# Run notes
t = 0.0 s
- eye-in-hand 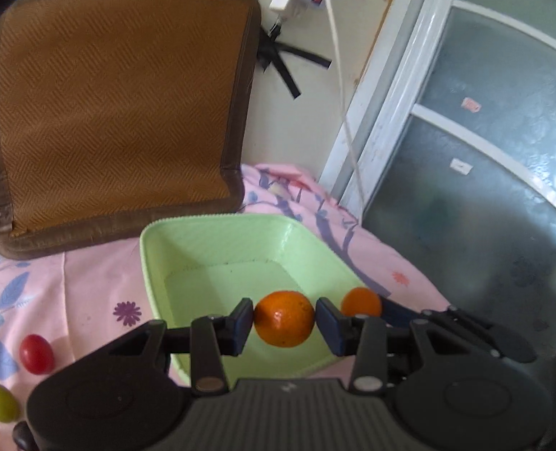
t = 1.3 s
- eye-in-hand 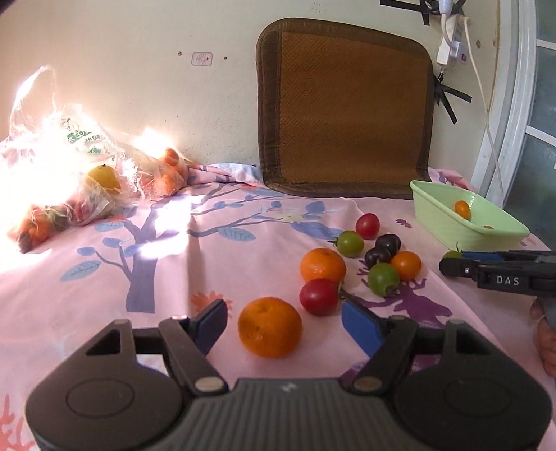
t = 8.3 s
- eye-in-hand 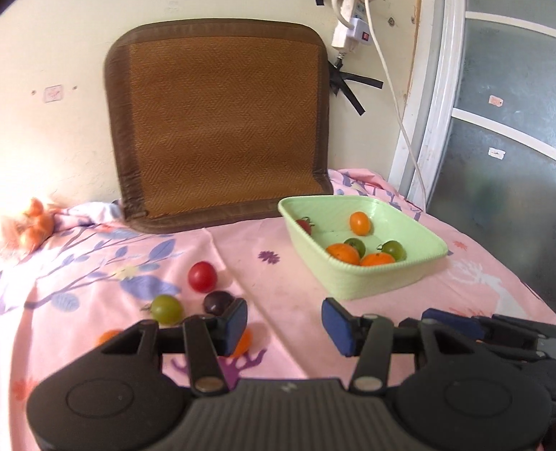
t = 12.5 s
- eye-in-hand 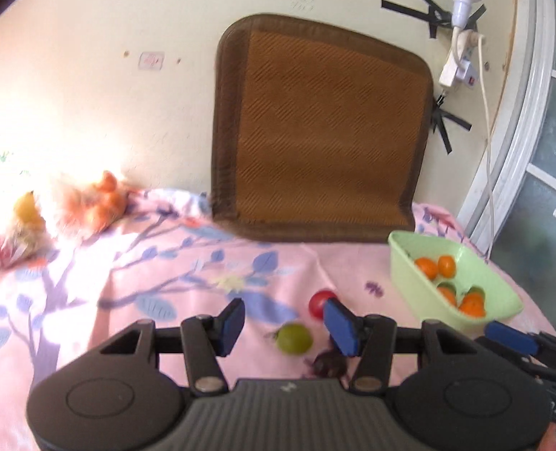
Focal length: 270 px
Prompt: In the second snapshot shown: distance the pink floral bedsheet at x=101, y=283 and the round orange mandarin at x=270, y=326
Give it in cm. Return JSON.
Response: {"answer_cm": 15.4}

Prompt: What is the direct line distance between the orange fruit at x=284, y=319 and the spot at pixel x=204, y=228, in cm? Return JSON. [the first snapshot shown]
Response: {"answer_cm": 15.0}

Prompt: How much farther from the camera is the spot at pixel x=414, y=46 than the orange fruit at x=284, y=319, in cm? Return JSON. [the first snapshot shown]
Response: {"answer_cm": 27.1}

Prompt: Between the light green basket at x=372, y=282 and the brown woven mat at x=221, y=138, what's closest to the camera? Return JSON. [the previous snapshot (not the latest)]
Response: {"answer": "light green basket"}

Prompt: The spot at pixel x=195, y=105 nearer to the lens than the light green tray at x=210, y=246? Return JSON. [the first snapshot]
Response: {"answer": false}

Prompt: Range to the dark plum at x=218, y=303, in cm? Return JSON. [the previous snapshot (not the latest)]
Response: {"answer_cm": 20.7}

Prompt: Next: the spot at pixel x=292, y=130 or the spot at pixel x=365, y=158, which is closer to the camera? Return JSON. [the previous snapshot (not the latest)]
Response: {"answer": "spot at pixel x=292, y=130"}

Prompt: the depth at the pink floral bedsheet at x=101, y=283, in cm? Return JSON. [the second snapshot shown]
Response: {"answer_cm": 19.1}

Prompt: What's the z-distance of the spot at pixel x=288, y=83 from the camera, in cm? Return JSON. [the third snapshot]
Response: {"answer_cm": 41.7}

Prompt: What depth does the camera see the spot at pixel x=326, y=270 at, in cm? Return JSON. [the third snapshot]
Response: {"answer_cm": 24.4}

